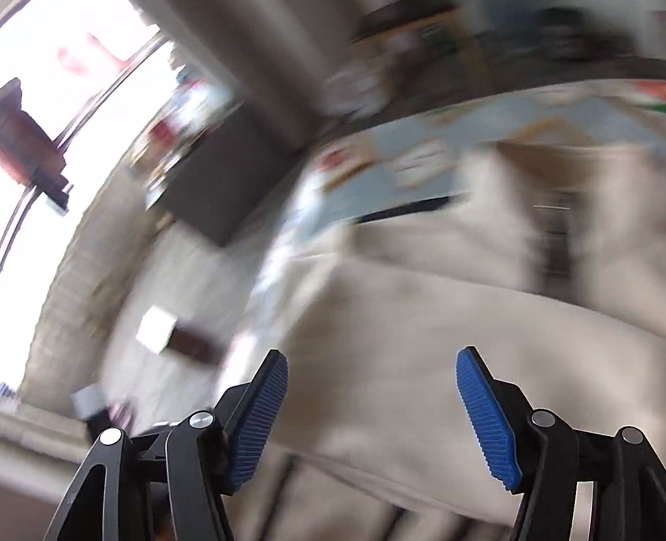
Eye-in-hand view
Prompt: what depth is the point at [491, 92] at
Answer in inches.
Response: 41.2 inches

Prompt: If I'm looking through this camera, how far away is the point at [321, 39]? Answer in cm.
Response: 124.9 centimetres

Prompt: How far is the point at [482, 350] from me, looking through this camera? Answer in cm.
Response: 23.6 centimetres

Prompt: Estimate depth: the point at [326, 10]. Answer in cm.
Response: 121.5 centimetres

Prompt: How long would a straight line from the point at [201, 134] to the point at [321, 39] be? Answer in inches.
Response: 27.5 inches

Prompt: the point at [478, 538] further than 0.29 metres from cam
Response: no

